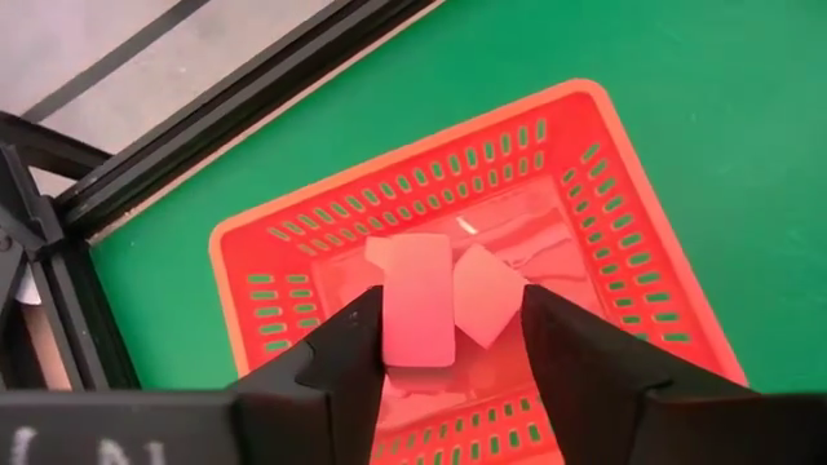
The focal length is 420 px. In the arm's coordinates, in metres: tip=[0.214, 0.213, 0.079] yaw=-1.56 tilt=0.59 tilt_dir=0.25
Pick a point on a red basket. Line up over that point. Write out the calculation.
Red basket: pixel (547, 144)
Going straight down, the gripper lands at: (469, 317)
Gap right in the picture ≈ 0.035 m
Gap up in the picture ≈ 0.068 m
Picture right, in the arm's axes = (cos(yaw), sin(yaw)) = (cos(-1.56), sin(-1.56)) = (0.011, -1.000)
Picture up, in the arm's axes = (-sin(yaw), cos(yaw)) = (1.000, 0.011)
Move = gap right × picture right + gap up × picture up = 0.035 × (0.011, -1.000) + 0.068 × (1.000, 0.011) = (0.068, -0.034) m
Goal = tip + move = (0.214, 0.213) + (0.068, -0.034) = (0.282, 0.179) m
Length of the move = √(0.068² + (-0.034)²) = 0.076 m
Lined up to begin with (within 0.02 m)? 0.076 ≥ 0.02, so no
